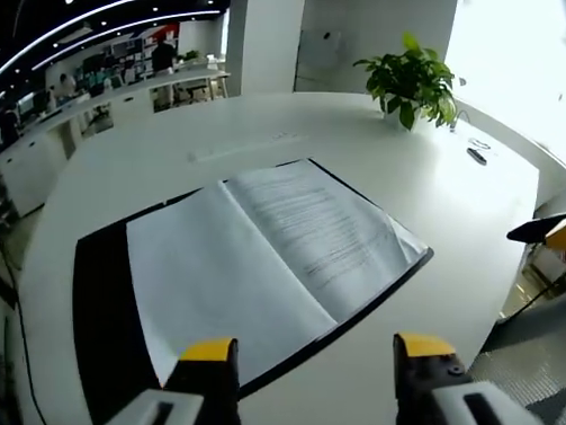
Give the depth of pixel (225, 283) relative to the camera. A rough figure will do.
Around 25 cm
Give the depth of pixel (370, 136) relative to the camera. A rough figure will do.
Around 66 cm
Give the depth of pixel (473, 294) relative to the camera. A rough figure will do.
Around 23 cm
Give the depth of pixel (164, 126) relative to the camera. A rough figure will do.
Around 70 cm
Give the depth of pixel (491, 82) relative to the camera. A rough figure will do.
Around 129 cm
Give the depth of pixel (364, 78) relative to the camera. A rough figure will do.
Around 247 cm
